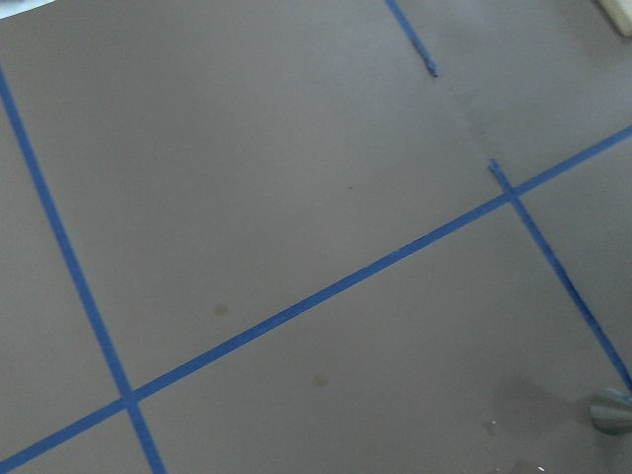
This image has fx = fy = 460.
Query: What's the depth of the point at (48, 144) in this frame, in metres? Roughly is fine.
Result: roughly 0.45 metres
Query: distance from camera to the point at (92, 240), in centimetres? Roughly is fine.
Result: roughly 43 centimetres
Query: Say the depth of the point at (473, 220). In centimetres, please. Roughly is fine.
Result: roughly 47 centimetres
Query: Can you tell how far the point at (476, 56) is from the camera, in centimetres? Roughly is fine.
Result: roughly 53 centimetres
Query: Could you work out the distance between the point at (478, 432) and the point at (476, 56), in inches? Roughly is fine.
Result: roughly 16 inches
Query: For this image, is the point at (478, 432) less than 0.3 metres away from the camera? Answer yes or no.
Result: no
